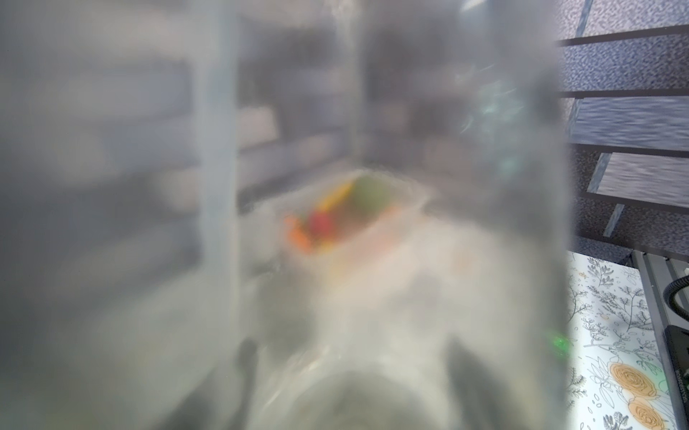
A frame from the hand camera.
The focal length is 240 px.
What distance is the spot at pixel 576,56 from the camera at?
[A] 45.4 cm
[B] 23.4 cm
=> A
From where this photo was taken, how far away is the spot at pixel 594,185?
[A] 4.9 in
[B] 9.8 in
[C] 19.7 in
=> C
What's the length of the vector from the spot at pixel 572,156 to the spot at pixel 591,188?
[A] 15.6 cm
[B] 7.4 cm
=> B
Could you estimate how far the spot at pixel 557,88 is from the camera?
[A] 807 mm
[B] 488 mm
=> B
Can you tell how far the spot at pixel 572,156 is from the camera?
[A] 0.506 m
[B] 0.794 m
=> A
